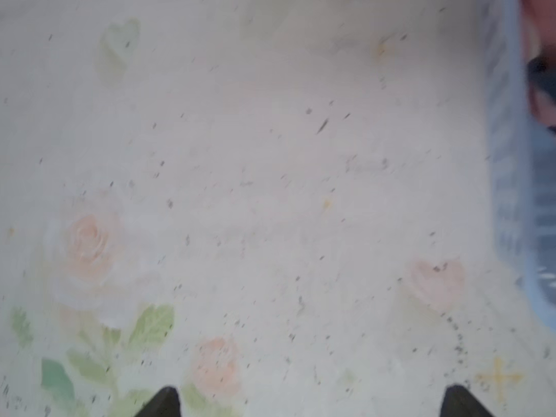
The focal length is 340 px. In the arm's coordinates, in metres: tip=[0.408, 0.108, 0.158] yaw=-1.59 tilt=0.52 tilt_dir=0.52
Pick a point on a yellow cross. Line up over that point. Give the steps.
Yellow cross: pixel (496, 377)
Spot straight below the gripper: (369, 278)
Offset right in the image: about 0.080 m
Offset up in the image: about -0.053 m
Image right, in the arm's axes = (cos(yaw), sin(yaw)) = (cos(-1.59), sin(-1.59)) = (-0.019, -1.000)
Image up, in the arm's axes = (-sin(yaw), cos(yaw)) = (1.000, -0.019)
Move = offset right * image right + offset up * image up = 0.080 * (-0.019, -1.000) + (-0.053) * (1.000, -0.019) = (-0.055, -0.079) m
Goal = tip + move = (0.408, 0.108) + (-0.055, -0.079) = (0.353, 0.029) m
Length of the move = sqrt((-0.055)^2 + (-0.079)^2) = 0.096 m
Lined up before the move (within 0.02 m)? 0.096 >= 0.02, so no
